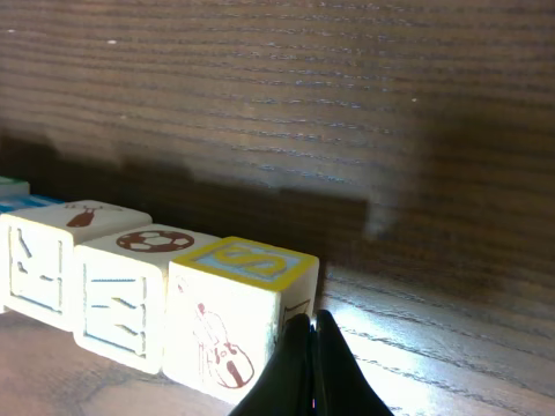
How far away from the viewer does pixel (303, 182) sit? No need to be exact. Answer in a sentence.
Along the camera's viewing axis, pixel (303, 182) is 12 centimetres out.
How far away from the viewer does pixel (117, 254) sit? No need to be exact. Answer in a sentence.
Along the camera's viewing axis, pixel (117, 254) is 9 centimetres out.
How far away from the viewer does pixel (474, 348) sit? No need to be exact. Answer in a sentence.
Along the camera's viewing axis, pixel (474, 348) is 10 centimetres out.
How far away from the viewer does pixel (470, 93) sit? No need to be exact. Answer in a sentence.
Along the camera's viewing axis, pixel (470, 93) is 10 centimetres out.
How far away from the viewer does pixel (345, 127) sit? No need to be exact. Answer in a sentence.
Along the camera's viewing axis, pixel (345, 127) is 11 centimetres out.
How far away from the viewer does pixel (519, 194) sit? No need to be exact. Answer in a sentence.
Along the camera's viewing axis, pixel (519, 194) is 9 centimetres out.
